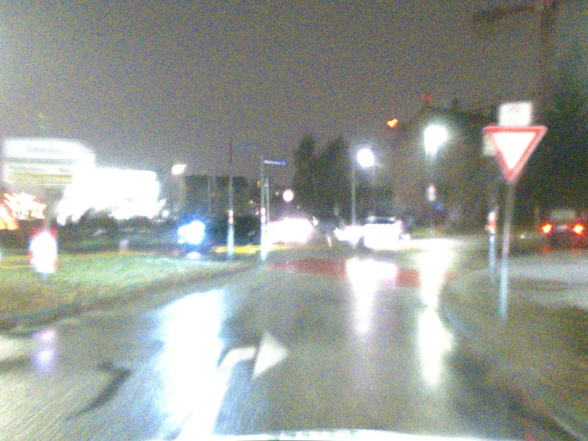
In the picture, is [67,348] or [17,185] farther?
[17,185]

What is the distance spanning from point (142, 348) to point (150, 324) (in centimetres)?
138

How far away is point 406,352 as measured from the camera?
6.87 meters

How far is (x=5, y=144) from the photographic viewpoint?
12.3 m

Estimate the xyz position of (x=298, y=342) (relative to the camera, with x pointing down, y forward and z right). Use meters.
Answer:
(1.44, 7.32, 0.06)

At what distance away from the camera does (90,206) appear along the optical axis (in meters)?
12.5

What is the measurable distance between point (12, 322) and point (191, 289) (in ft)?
15.4

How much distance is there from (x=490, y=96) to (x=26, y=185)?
9.31 meters

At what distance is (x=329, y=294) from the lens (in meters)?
11.9

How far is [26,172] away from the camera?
12427mm

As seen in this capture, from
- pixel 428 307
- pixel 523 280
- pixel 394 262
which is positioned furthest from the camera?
pixel 394 262

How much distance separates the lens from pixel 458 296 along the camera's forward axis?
11359 millimetres

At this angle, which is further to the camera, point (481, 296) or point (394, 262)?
point (394, 262)

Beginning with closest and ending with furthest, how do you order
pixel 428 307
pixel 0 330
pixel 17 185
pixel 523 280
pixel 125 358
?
pixel 125 358 < pixel 0 330 < pixel 428 307 < pixel 17 185 < pixel 523 280

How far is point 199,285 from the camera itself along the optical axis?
1309cm

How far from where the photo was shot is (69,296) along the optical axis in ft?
33.0

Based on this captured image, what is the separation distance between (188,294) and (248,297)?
130 cm

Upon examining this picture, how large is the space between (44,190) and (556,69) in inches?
392

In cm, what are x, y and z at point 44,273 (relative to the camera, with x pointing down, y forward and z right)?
(123, 1444, -612)

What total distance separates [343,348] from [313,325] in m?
1.43

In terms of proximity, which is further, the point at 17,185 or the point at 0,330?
the point at 17,185

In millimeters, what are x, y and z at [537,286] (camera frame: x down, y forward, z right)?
(1369, 12961, 5278)

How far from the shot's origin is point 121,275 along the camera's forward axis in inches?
525
